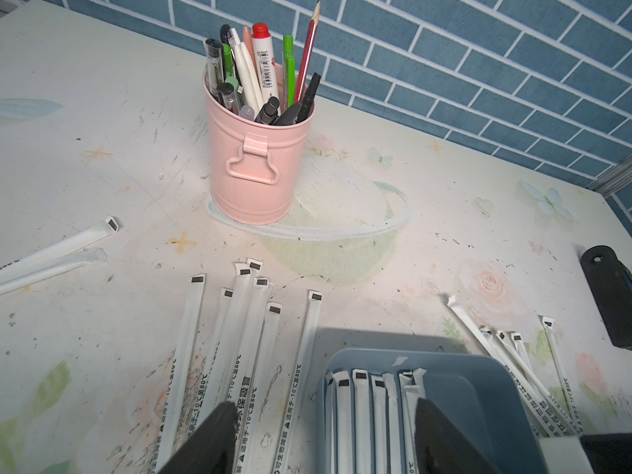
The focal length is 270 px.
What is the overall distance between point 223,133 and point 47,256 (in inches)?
6.75

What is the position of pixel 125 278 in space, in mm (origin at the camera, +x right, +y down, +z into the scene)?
(-163, 33, 231)

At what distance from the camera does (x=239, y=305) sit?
24.2 cm

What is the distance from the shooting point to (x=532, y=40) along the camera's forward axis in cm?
43.9

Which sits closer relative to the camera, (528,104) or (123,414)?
(123,414)

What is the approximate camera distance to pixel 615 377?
32.6 centimetres

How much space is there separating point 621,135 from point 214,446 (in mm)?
862

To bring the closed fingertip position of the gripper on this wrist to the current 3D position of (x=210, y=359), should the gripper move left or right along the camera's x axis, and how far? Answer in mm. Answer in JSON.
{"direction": "left", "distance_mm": 88}

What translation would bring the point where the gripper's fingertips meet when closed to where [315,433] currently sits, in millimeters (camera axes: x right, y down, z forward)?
(-3, 91, 112)

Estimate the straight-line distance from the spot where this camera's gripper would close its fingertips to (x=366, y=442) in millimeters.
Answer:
152

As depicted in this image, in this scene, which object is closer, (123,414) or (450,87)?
(123,414)

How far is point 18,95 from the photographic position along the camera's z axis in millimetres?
306

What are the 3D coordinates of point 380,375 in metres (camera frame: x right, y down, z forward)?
(0.062, 0.122, 0.242)

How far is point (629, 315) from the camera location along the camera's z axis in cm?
35.3

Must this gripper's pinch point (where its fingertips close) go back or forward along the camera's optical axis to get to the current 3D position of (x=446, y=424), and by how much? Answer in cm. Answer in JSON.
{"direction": "back", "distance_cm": 1.8}

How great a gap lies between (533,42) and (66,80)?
674 millimetres

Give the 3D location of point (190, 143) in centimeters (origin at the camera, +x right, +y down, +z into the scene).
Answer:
(-15.2, -10.5, 33.5)

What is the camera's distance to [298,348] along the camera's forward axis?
236 millimetres

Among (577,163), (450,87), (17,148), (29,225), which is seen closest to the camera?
(29,225)

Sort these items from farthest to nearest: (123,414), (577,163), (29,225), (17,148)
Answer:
(577,163) > (17,148) > (29,225) > (123,414)

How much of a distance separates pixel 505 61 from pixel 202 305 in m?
0.589

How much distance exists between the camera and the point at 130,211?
0.873ft

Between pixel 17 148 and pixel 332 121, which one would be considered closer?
pixel 17 148

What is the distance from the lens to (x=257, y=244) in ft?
0.929

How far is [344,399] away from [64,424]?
0.638ft

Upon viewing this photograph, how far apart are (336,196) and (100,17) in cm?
44.7

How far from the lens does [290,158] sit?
0.246 metres
